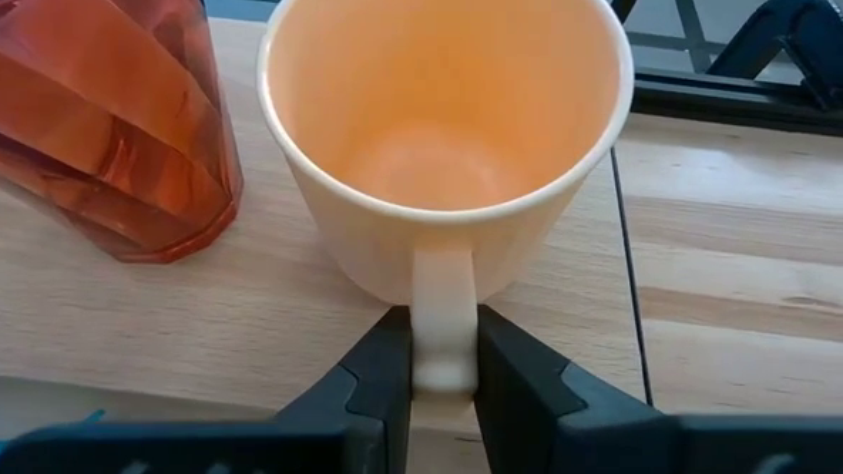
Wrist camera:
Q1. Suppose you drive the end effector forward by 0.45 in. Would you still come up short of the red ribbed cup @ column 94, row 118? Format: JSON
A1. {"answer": true}

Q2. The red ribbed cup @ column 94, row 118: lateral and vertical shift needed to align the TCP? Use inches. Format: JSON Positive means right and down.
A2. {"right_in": -3.4, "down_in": -1.8}

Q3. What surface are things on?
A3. They are on a pale wooden surface with visible grain.

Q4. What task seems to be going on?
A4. Gripping a mug by its handle

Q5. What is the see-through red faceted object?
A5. It looks like a tumbler or similar container.

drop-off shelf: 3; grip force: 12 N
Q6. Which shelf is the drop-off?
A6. Shelf 3

